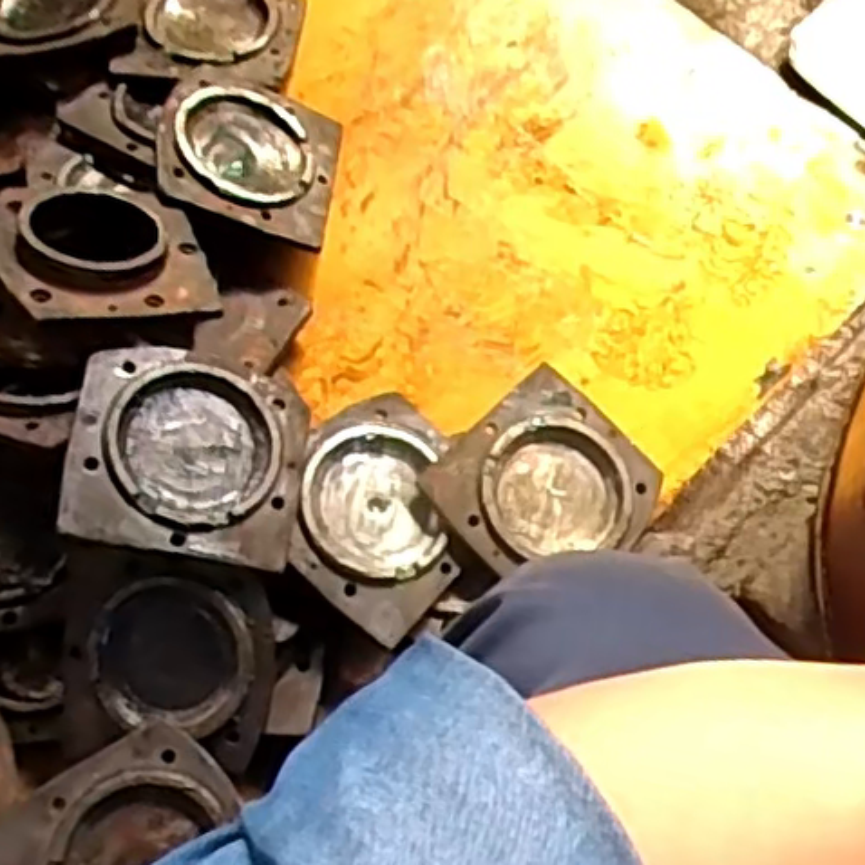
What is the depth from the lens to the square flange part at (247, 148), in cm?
99.1
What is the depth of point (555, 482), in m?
0.862
